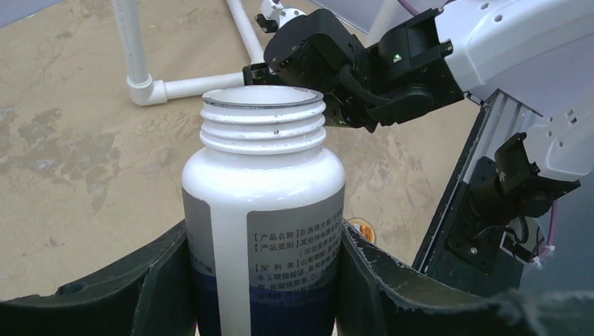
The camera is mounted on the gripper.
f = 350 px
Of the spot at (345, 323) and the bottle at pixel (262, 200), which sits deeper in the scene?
The spot at (345, 323).
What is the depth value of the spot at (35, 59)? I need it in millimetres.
Roughly 498 mm.
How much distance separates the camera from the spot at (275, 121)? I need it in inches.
Roughly 3 in.
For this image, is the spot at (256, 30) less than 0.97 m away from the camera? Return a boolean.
True
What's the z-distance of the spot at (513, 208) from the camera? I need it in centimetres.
Roughly 47 cm.
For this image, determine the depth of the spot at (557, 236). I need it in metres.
Roughly 0.55 m.
